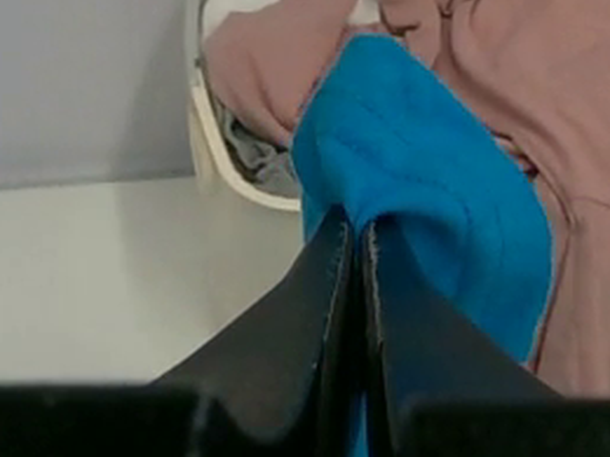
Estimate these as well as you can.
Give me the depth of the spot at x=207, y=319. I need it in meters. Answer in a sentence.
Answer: The camera is 0.711m from the spot at x=207, y=319.
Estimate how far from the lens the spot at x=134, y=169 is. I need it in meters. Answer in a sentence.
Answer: Its depth is about 0.808m.
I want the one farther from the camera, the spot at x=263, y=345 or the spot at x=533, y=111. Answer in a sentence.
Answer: The spot at x=533, y=111 is farther.
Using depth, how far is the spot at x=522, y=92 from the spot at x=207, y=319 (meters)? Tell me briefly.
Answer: Roughly 0.307m in a straight line.
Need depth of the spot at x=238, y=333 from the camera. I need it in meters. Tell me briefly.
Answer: About 0.095m.
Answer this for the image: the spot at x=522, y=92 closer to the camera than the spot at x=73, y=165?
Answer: Yes
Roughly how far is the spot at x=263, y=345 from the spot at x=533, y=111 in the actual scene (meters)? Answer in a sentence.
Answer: They're about 0.455m apart.
